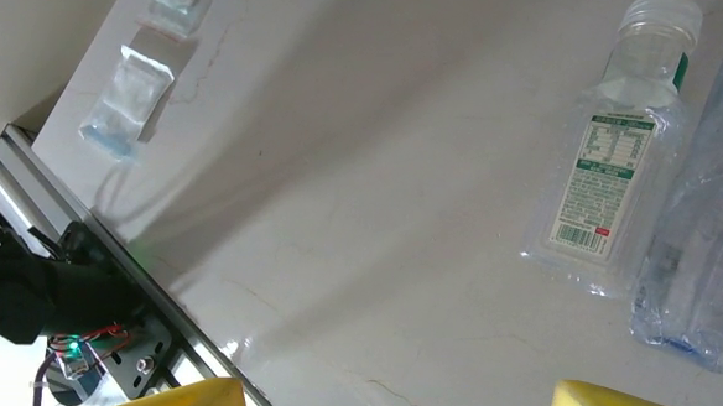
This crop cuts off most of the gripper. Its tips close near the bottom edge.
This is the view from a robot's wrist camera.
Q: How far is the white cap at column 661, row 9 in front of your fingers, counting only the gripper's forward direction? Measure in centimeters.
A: 21.4
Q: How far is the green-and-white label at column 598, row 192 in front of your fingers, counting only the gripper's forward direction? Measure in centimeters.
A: 15.0
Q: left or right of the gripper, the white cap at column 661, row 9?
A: right
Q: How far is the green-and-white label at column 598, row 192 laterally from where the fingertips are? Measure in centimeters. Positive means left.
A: -9.8
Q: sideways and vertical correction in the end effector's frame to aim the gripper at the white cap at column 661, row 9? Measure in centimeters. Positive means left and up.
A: [-14.0, 6.2]
